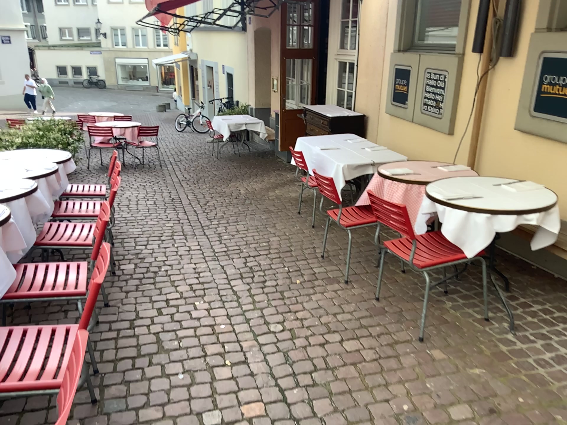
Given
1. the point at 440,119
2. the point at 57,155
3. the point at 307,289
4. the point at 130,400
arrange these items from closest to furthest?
the point at 130,400
the point at 307,289
the point at 57,155
the point at 440,119

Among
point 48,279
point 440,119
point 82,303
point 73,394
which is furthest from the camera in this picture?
point 440,119

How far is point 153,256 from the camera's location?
390 centimetres

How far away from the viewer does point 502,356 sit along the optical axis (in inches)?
94.8

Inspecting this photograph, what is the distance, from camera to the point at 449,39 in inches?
169

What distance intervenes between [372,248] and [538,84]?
5.71 feet

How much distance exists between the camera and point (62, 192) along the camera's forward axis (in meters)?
3.99

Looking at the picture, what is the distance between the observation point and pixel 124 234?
14.4 feet

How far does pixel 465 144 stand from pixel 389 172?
4.23ft

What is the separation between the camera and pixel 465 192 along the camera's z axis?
275 cm

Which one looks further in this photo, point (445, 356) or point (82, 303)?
point (82, 303)

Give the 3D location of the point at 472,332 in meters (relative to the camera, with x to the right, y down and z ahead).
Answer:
(1.08, 0.67, 2.63)

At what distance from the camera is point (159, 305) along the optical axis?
119 inches

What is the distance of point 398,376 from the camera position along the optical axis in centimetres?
227

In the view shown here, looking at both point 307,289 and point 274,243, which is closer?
point 307,289

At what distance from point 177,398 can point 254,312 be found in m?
0.92

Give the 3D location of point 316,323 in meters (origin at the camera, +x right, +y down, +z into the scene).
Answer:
(0.23, 0.66, 2.80)

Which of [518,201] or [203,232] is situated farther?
[203,232]

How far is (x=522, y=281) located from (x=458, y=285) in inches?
18.5

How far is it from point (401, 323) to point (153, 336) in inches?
56.3

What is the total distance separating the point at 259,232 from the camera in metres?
4.52

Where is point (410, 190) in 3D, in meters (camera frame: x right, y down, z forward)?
(0.83, -0.14, 3.00)

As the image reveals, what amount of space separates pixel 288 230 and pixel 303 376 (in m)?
2.35
